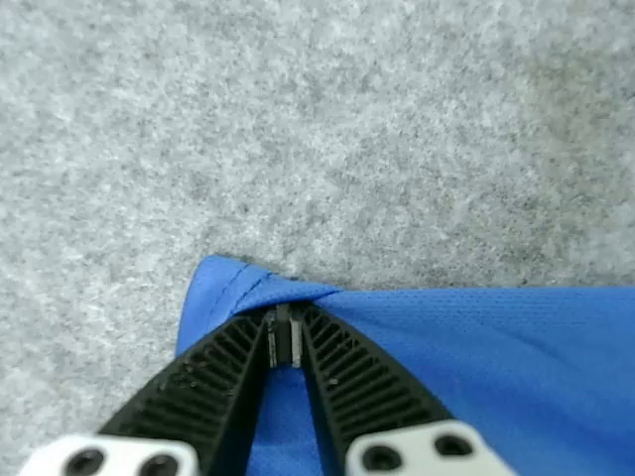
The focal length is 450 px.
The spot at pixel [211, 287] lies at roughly 11.8cm from the camera.
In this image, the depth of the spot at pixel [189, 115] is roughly 11.7cm.
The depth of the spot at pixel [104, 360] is 12.4cm.
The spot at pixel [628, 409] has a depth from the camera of 11.6cm.
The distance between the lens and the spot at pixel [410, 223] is 12.0cm.
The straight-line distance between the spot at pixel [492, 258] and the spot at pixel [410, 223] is 2.4cm.
